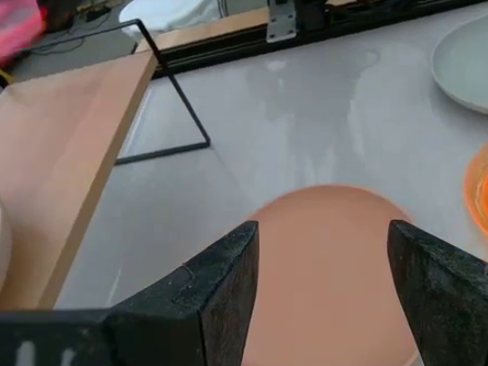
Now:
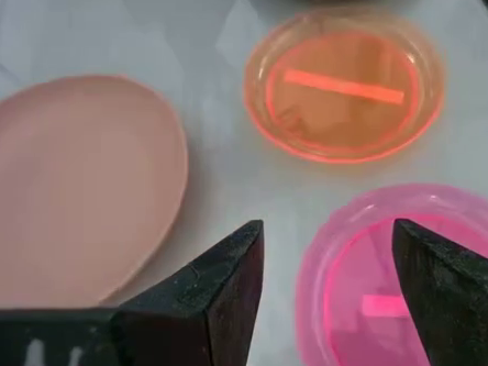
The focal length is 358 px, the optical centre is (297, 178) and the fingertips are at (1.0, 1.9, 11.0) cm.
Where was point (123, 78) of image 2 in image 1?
[357, 188]
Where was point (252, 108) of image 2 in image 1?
[473, 210]
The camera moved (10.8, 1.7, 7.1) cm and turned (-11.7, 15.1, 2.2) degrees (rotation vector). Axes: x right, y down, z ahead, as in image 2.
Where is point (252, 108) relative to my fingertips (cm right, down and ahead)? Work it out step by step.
Match in image 1: (473, 210)
Lens distortion: small
With the camera's turn undone = (473, 210) rotated by (11.7, -15.1, -2.2) degrees = (367, 132)
Disparity in x = 367 - 252 = 115 px
Pixels from centre = 367 - 297 = 70 px
Depth = (focal length * move right - pixels from centre * move ahead) / disparity = (358 * 10.8 - 70 * 7.1) / 115 = (3866.4 - 497) / 115 = 3369.4 / 115 = 29.3 cm
Right of the camera = (x - centre x) * depth / focal length = (252 - 297) * 29.3 / 358 = -3.7 cm
Down from the camera = (y - centre y) * depth / focal length = (108 - 178) * 29.3 / 358 = -5.7 cm
From the fingertips = (right, down, depth) - fingertips = (-3.7, -5.7, 29.3) - (1.0, 1.9, 11.0) = (-4.7, -7.6, 18.3) cm
If I closed now, would that point be between the fingertips? no
